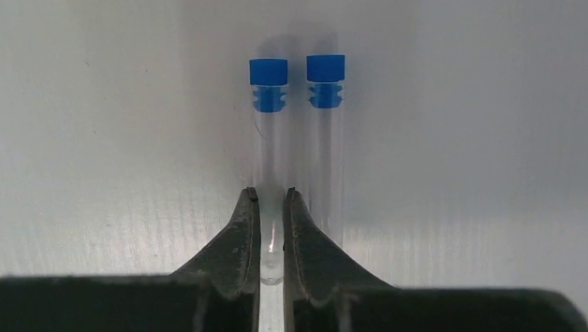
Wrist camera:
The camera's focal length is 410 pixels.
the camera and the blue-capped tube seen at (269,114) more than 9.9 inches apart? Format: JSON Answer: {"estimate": false}
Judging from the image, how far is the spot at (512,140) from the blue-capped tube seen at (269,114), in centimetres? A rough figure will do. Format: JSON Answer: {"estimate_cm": 9}
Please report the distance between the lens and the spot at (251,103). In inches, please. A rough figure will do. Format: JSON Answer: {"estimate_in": 6}
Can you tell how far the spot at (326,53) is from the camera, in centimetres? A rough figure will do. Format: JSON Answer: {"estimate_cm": 14}
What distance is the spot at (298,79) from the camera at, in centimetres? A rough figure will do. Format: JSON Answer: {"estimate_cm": 14}
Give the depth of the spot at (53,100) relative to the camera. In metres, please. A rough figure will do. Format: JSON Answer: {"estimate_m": 0.14}
